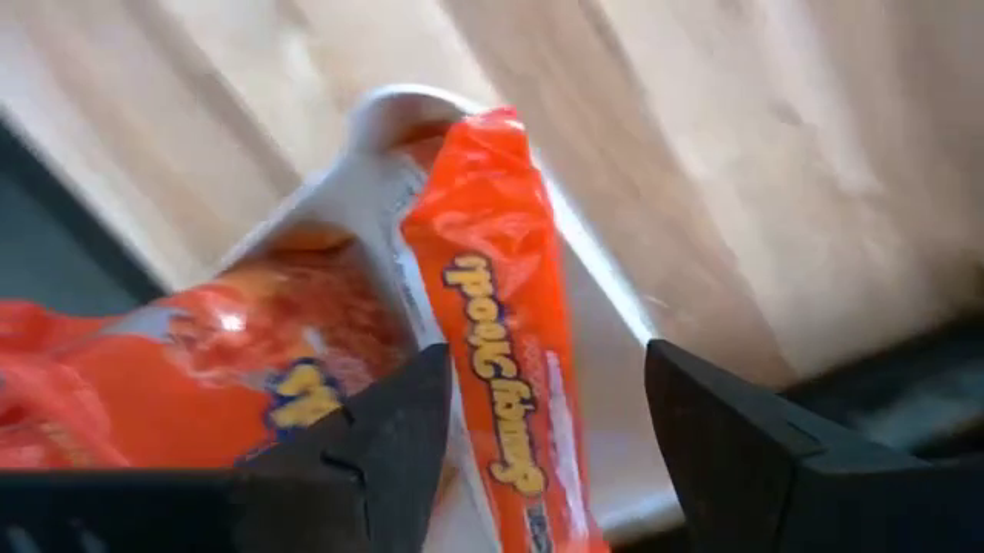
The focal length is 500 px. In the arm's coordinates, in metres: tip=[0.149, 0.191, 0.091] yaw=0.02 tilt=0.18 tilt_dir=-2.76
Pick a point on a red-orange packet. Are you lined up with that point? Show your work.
Red-orange packet: at (480, 232)
Going straight down, the gripper lands at: (548, 362)
Error right in the picture ≈ -0.013 m
Error up in the picture ≈ 0.031 m
Picture right, in the arm's axes = (cos(yaw), sin(yaw)) = (cos(0.02), sin(0.02)) = (1.000, 0.020)
Picture up, in the arm's axes = (-sin(yaw), cos(yaw)) = (-0.020, 1.000)
Move = error right × picture right + error up × picture up = -0.013 × (1.000, 0.020) + 0.031 × (-0.020, 1.000) = (-0.014, 0.031) m
Goal = tip + move = (0.149, 0.191) + (-0.014, 0.031) = (0.135, 0.222) m
Length of the move = √((-0.014)² + 0.031²) = 0.034 m
Lined up (within 0.02 m)? 0.034 ≥ 0.02, so no
